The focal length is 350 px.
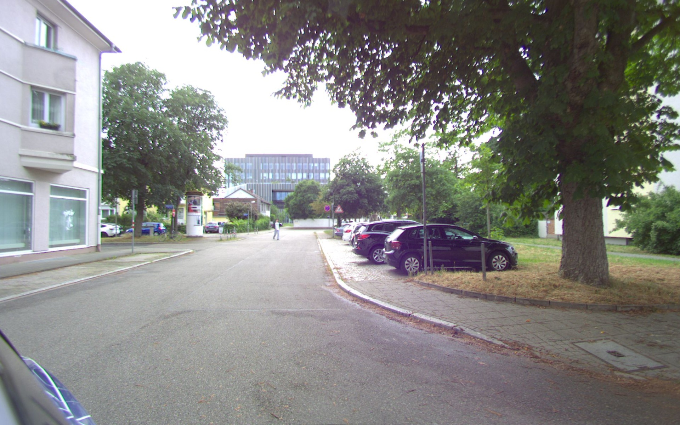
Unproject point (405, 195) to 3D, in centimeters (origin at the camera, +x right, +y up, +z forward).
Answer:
(526, 116, 2627)

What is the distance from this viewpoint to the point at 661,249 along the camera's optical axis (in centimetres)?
1498

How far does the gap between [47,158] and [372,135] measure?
12.7 metres

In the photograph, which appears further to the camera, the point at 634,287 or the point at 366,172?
the point at 366,172

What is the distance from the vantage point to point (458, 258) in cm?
1012

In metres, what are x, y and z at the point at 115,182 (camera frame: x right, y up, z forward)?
(-16.71, 2.15, 26.96)

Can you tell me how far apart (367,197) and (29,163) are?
85.7ft

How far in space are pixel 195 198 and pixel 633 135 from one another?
30.5m

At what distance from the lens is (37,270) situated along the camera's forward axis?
11075mm

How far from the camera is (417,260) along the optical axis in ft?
33.2

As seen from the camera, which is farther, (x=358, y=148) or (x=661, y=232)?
(x=358, y=148)

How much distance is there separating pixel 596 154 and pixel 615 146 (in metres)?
0.34

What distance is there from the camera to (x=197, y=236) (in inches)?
1240

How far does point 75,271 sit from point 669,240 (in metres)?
22.4

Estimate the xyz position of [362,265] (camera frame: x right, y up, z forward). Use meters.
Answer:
(1.00, -1.94, 12.92)

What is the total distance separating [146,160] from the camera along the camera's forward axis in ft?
91.3

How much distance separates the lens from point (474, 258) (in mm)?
10296

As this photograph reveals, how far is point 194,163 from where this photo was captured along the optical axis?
1133 inches

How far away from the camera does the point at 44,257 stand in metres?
13.9

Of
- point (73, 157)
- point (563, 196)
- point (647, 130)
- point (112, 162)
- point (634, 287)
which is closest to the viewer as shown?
point (634, 287)

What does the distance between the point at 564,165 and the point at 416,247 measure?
14.2 feet

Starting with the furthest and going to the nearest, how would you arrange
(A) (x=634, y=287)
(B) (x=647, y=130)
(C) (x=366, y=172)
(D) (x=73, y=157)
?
(C) (x=366, y=172) > (D) (x=73, y=157) > (B) (x=647, y=130) > (A) (x=634, y=287)

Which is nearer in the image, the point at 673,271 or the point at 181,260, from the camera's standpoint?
the point at 673,271
